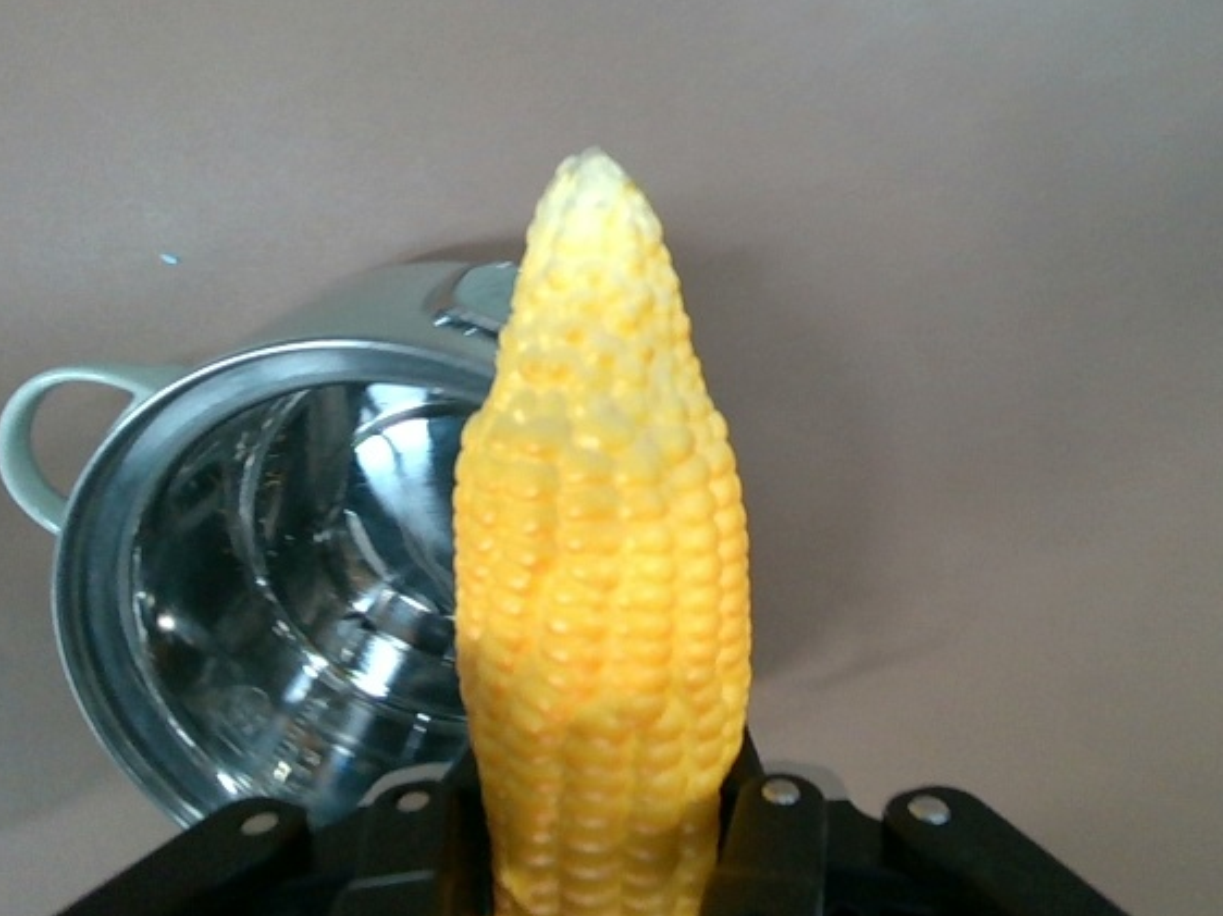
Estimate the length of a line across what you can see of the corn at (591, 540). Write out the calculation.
Real span ≈ 3.9 cm
Edge pixels: (457, 544), (744, 537)
Apparent span = √((744 − 457)² + (544 − 537)²) = 287 px
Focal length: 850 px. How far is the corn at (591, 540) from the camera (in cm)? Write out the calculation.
Distance = focal length × real span ÷ apparent span = 850 × 3.9 ÷ 287 = 11.6 cm
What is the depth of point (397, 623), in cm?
38.1
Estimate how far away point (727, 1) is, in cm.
33.5
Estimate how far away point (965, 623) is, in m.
0.430
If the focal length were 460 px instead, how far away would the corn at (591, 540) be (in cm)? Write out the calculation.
Distance = focal length × real span ÷ apparent span = 460 × 3.9 ÷ 287 = 6.3 cm
